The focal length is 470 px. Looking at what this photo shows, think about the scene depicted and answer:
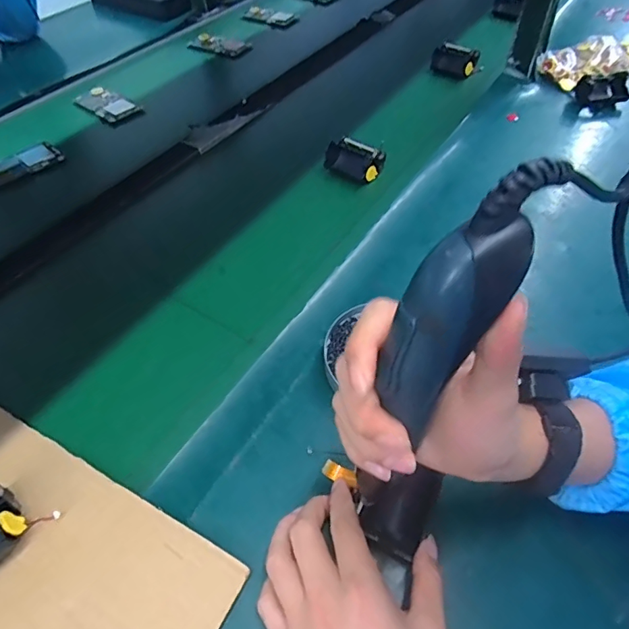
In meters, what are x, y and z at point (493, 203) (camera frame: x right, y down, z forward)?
(0.067, -0.042, 0.175)

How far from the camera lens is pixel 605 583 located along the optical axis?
0.330m

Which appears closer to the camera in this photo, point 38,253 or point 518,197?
point 518,197

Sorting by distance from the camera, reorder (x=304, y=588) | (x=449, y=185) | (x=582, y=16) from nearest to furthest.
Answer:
(x=304, y=588)
(x=449, y=185)
(x=582, y=16)

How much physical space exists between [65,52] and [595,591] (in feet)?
4.302

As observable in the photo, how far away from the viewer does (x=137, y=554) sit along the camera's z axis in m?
0.333

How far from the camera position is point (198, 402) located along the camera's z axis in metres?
0.425

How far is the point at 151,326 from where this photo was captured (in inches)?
18.80

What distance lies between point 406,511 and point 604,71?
2.712 ft

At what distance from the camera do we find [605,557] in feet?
1.108

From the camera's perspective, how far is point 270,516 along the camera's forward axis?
35.2 cm

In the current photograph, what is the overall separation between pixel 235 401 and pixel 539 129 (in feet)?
2.091

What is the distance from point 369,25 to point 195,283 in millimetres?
790

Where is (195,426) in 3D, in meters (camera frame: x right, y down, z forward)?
(-0.104, 0.098, 0.409)

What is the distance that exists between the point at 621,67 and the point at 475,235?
87.4 centimetres

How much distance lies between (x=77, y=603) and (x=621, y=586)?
376 millimetres

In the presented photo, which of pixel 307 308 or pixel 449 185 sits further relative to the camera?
pixel 449 185

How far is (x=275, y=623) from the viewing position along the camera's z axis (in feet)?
0.968

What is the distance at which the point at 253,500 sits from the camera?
1.188 feet

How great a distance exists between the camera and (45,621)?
0.309m

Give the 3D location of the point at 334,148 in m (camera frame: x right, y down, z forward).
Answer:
(0.027, -0.226, 0.636)

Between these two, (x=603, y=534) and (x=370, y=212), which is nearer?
(x=603, y=534)

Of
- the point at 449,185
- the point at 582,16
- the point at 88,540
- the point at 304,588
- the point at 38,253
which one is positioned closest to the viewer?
the point at 304,588
